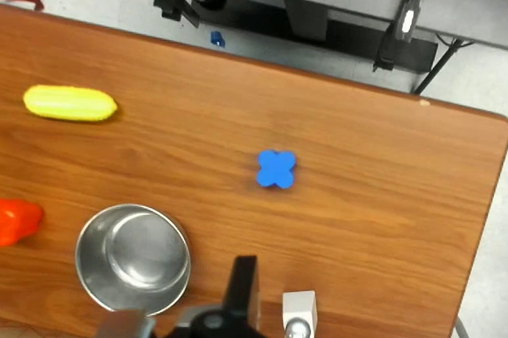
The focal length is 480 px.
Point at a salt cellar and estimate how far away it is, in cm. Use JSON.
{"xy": [300, 306], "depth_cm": 49.8}
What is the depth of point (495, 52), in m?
1.20
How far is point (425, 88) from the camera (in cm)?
122.0
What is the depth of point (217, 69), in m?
0.50
